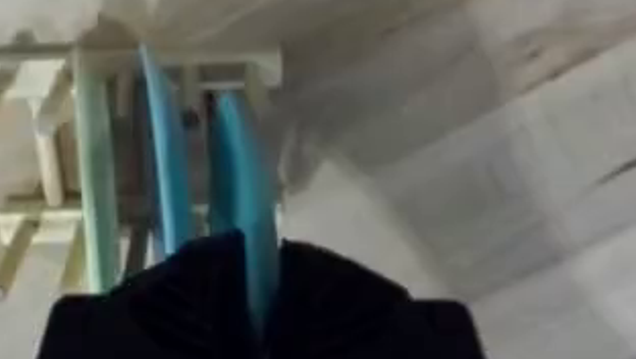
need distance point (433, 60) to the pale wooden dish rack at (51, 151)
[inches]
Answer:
roughly 6.7 in
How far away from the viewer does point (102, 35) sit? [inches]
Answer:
roughly 12.0 in
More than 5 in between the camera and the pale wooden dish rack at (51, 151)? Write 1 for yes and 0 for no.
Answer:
1
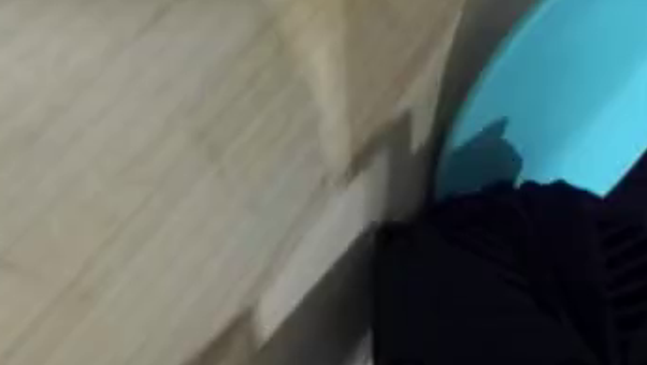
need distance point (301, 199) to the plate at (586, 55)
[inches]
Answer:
roughly 4.1 in
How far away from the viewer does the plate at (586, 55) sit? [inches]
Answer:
roughly 7.2 in
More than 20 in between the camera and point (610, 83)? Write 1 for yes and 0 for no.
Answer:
0
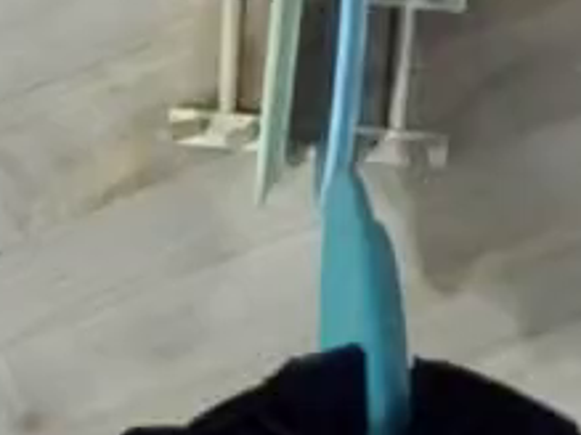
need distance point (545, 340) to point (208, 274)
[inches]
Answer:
roughly 6.5 in
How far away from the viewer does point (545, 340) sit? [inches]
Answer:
roughly 17.9 in
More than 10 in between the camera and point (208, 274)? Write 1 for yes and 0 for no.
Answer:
1
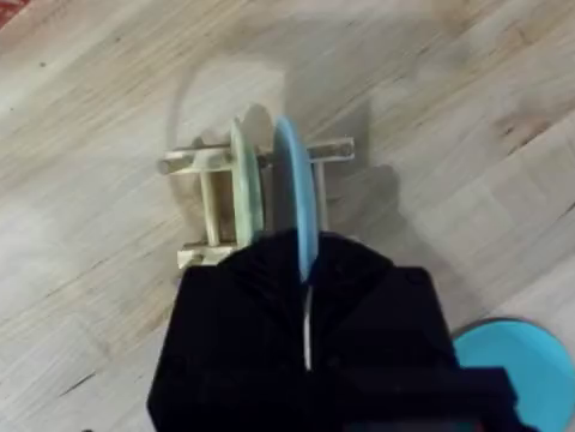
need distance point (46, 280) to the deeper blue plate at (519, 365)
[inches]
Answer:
roughly 13.9 in
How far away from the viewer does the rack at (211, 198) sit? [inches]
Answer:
roughly 12.0 in
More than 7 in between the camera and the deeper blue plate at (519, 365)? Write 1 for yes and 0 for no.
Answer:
1
